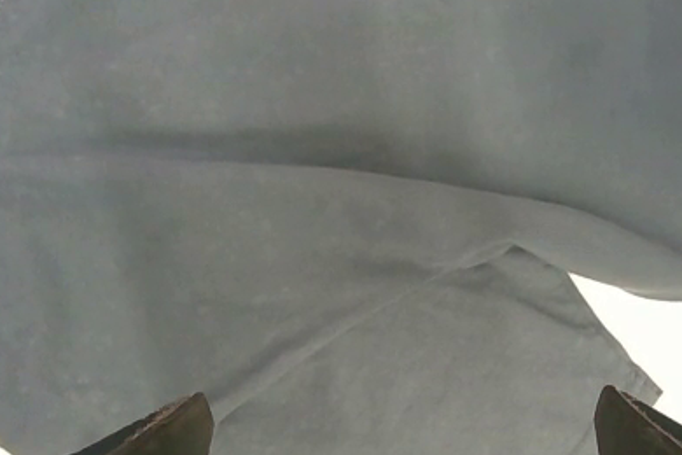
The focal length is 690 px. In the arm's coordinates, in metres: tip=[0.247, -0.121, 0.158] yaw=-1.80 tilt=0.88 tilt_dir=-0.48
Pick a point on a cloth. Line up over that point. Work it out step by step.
Cloth: pixel (285, 161)
Spot straight below the gripper: (303, 354)
Offset right in the image ≈ -0.007 m
Offset up in the image ≈ 0.080 m
Image right, in the arm's axes = (cos(yaw), sin(yaw)) = (cos(-1.80), sin(-1.80)) = (-0.227, -0.974)
Image up, in the arm's axes = (-sin(yaw), cos(yaw)) = (0.974, -0.227)
Move = offset right × image right + offset up × image up = -0.007 × (-0.227, -0.974) + 0.080 × (0.974, -0.227) = (0.080, -0.011) m
Goal = tip + move = (0.247, -0.121) + (0.080, -0.011) = (0.327, -0.132) m
Distance to move = √(0.080² + (-0.011)²) = 0.081 m
Already lined up (within 0.02 m)? 0.081 ≥ 0.02, so no
